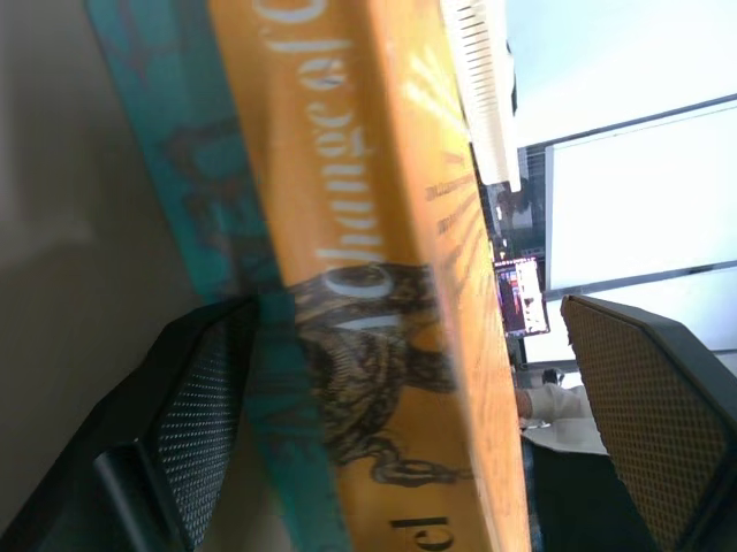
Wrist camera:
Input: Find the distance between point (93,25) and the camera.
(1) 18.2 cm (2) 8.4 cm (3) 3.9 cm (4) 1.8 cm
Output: 2
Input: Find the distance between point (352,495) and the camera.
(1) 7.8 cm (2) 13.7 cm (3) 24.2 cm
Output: 1
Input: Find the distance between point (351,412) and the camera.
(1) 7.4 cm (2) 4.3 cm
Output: 1
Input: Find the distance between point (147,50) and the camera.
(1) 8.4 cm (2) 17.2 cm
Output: 1
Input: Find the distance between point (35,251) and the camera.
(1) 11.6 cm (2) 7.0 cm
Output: 2
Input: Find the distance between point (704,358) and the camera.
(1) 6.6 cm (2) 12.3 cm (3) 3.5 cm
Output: 1
